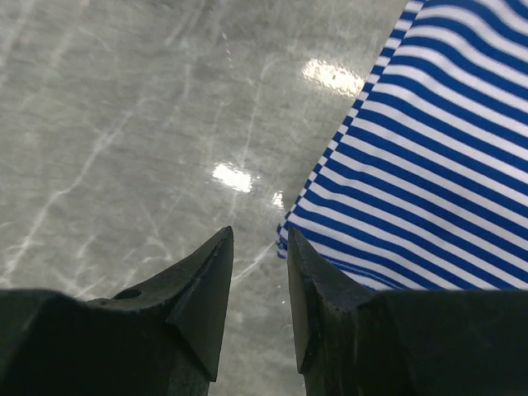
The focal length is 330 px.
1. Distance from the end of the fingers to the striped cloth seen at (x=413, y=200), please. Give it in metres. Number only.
0.088
